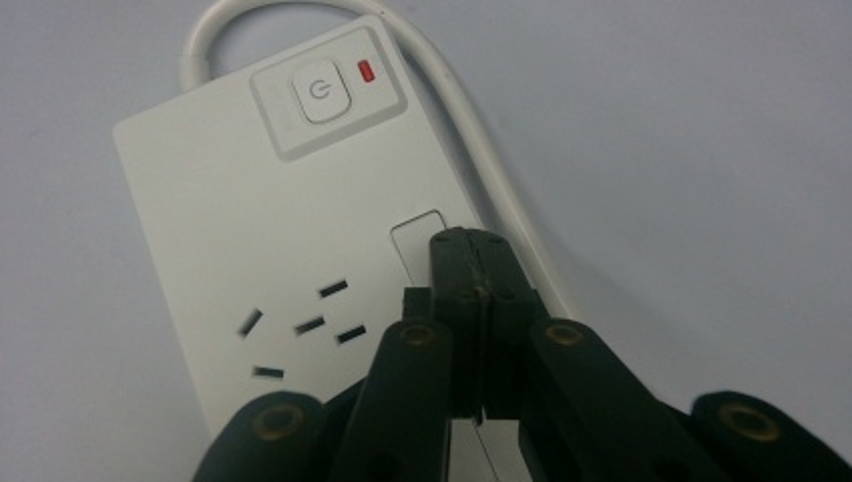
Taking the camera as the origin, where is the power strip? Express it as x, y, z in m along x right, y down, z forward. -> (-0.035, -0.015, 0.118)
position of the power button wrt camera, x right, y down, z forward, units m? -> (-0.029, -0.043, 0.120)
